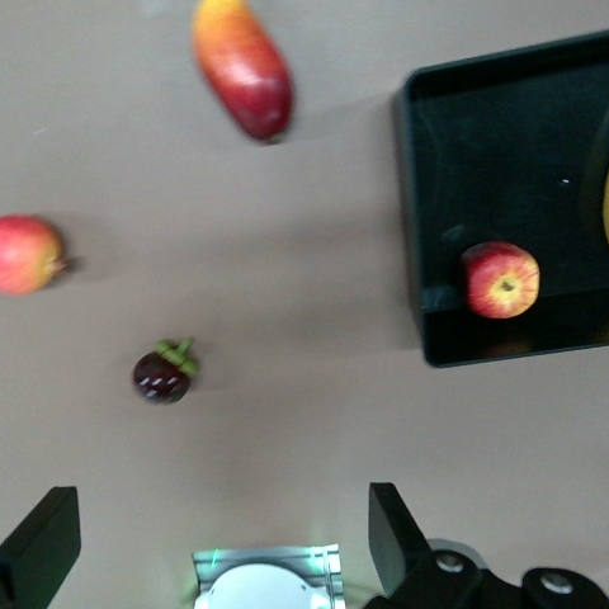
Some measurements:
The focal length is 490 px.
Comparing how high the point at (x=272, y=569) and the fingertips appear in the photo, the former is lower.
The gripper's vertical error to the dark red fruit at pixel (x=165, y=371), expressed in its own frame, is 30 mm down.
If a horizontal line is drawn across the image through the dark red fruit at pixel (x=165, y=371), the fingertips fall below it.
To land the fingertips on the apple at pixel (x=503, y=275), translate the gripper 225 mm to the right, 69 mm up and 272 mm forward.
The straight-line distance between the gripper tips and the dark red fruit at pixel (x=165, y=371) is 350 mm.
